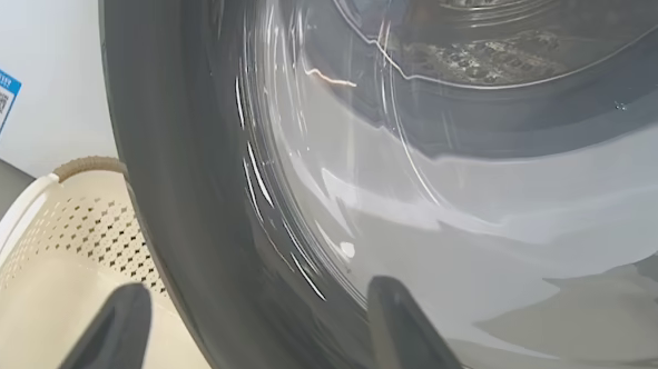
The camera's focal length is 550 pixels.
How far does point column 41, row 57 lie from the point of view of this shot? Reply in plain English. From where the picture was taken, point column 41, row 57 is about 15.9 inches away.
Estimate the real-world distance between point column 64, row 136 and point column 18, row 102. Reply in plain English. The 3D distance between point column 64, row 136 and point column 18, row 102 comes to 1.8 inches.
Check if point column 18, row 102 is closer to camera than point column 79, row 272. yes
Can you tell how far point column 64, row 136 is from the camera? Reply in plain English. Point column 64, row 136 is at a depth of 18.3 inches.
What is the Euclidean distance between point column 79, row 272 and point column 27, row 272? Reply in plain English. The Euclidean distance from point column 79, row 272 to point column 27, row 272 measures 2.0 inches.
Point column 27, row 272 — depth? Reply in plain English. Judging by eye, point column 27, row 272 is 19.3 inches from the camera.
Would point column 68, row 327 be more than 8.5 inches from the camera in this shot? yes
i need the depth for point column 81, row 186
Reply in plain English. In camera coordinates, point column 81, row 186 has a depth of 17.9 inches.
